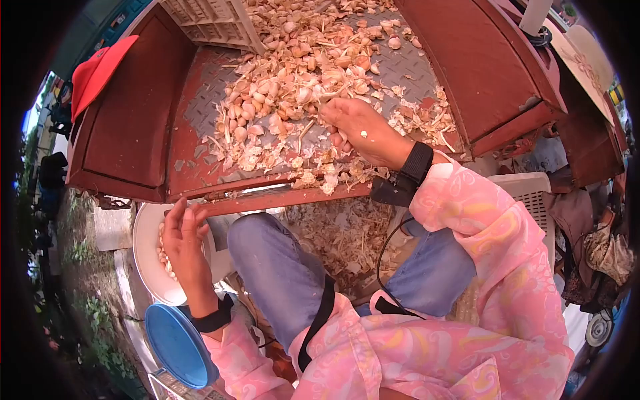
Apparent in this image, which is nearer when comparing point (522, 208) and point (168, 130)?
point (522, 208)

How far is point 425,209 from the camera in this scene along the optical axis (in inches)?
9.44

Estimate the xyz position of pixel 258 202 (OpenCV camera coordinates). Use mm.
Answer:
(-117, -2, 330)

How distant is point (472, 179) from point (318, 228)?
1.828 ft

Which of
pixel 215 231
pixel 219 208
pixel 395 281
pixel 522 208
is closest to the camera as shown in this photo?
pixel 522 208

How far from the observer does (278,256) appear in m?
0.347

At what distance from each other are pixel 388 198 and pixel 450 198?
0.080 metres

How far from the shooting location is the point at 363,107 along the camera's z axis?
222mm

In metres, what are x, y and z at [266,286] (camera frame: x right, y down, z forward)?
(-0.107, 0.144, 0.329)

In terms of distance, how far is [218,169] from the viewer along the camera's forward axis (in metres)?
0.334

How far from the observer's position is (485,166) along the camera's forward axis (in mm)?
697

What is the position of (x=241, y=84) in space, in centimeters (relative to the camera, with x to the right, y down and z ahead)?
(-17.1, -23.7, 33.0)

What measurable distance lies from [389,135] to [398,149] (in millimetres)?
18

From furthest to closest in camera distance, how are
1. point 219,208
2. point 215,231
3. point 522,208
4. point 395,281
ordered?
point 215,231 > point 395,281 > point 219,208 > point 522,208

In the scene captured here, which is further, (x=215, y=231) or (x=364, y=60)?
(x=215, y=231)

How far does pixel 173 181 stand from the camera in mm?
340

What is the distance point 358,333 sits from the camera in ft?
0.850

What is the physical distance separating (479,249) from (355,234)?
1.552 feet

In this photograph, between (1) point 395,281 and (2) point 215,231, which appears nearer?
(1) point 395,281

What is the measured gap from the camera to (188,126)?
0.356 meters

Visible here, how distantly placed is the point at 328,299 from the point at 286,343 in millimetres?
137

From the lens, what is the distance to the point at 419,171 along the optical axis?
189mm

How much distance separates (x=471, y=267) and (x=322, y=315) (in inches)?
11.46
